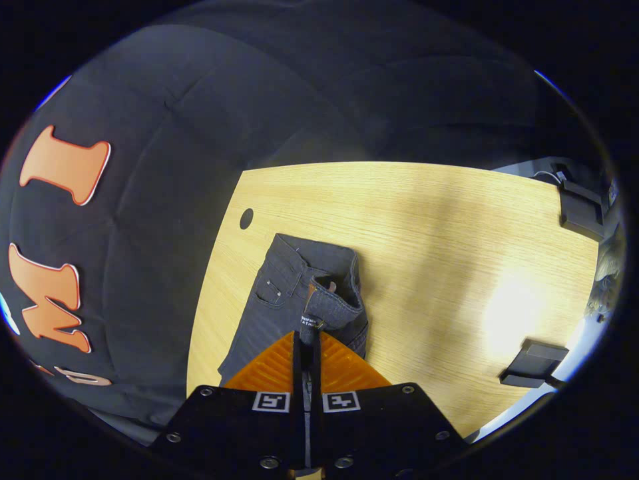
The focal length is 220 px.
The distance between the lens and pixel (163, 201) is 15.9 inches.
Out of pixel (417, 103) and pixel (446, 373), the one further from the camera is pixel (417, 103).
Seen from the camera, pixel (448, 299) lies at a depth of 7.4 inches.
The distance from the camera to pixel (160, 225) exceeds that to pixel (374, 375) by 13.0 inches.
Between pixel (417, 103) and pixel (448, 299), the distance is 25.5 inches.
